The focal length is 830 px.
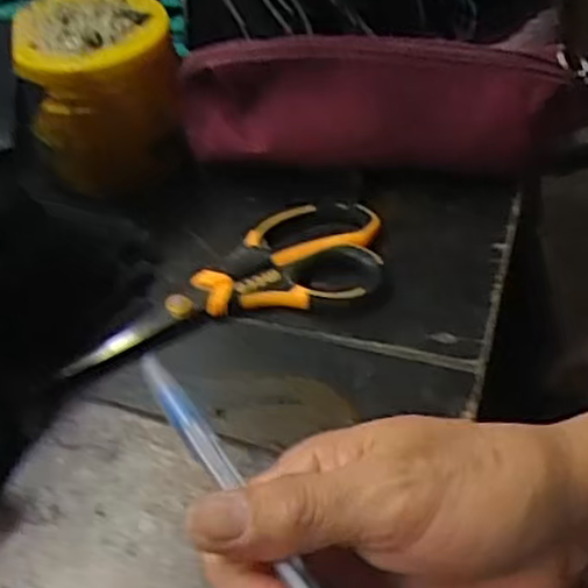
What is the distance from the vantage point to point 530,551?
237mm

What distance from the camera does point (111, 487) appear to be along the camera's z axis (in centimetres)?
33.7

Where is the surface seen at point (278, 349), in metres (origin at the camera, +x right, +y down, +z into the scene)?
(-0.008, 0.028, 0.420)

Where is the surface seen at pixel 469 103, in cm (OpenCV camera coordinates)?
(9.5, -10.4, 45.8)

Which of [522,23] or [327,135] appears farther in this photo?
[522,23]

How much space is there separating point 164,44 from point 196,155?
0.066 metres

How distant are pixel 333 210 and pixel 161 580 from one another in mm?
249

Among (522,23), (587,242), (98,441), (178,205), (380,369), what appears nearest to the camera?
(98,441)

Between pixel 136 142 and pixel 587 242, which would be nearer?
pixel 136 142

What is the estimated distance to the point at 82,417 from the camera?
36.6 cm

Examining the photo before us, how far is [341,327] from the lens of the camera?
1.392ft

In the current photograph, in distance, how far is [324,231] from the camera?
1.591ft

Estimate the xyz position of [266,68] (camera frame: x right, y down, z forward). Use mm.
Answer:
(-15, -121, 451)

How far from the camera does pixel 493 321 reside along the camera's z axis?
41.8 cm

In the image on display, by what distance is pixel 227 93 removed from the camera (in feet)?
1.524

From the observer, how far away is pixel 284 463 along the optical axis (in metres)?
0.254

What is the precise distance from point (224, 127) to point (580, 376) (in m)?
0.379

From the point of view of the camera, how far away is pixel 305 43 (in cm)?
44.4

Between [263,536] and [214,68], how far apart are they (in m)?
0.305

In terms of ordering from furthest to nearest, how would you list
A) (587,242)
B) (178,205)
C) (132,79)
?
(587,242) → (178,205) → (132,79)

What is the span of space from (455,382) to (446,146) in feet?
0.493

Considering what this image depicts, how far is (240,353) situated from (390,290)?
0.280 feet

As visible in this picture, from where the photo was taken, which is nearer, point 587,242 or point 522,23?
point 522,23
